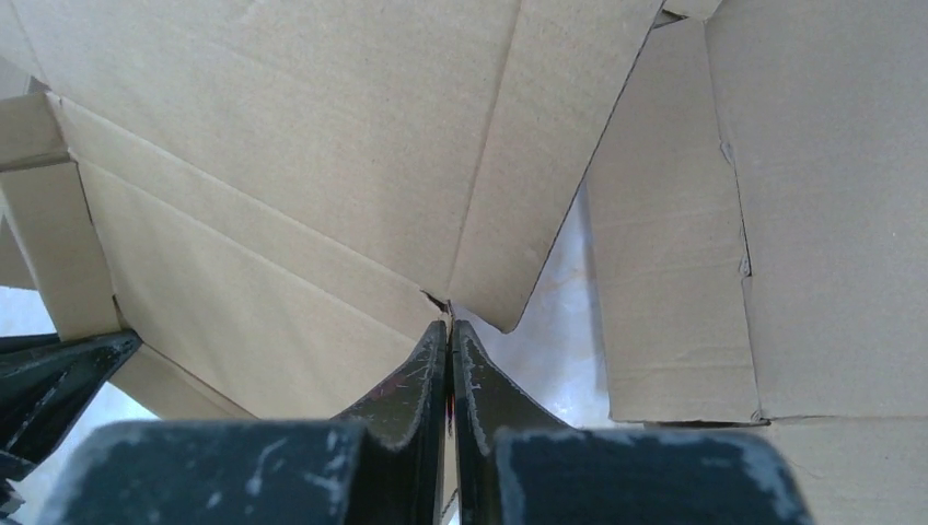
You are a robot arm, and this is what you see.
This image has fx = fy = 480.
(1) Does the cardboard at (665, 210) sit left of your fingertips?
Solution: No
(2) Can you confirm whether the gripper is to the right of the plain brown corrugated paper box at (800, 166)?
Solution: No
